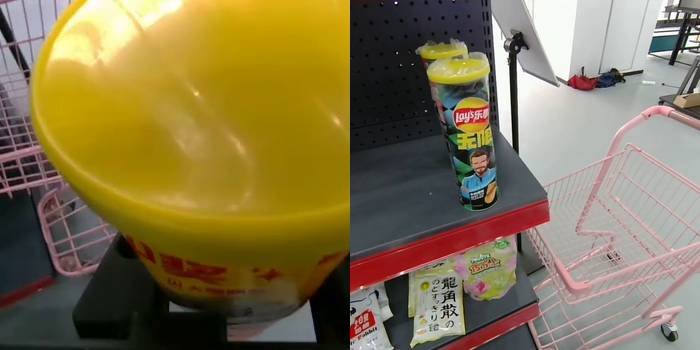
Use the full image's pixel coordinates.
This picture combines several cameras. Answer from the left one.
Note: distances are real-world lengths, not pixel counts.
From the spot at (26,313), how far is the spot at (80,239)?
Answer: 10.2 in
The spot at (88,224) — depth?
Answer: 41.9 in
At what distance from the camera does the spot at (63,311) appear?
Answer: 39.6 in
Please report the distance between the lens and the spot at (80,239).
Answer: 40.6 in
